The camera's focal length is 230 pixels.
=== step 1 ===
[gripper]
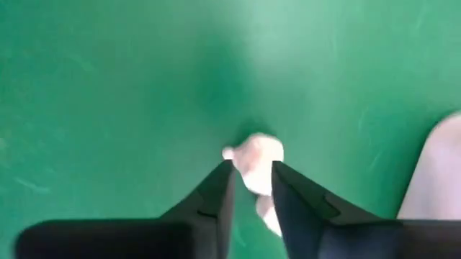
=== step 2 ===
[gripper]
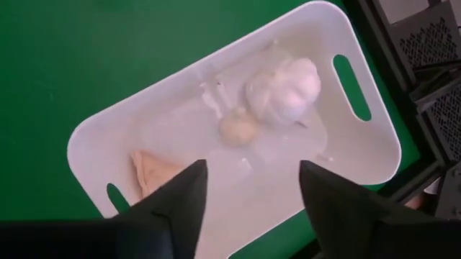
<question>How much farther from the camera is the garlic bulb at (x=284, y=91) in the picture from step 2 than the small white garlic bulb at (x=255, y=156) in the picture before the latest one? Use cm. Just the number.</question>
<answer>4.2</answer>
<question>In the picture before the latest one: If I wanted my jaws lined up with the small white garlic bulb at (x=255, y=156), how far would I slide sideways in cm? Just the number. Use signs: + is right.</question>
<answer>+0.4</answer>
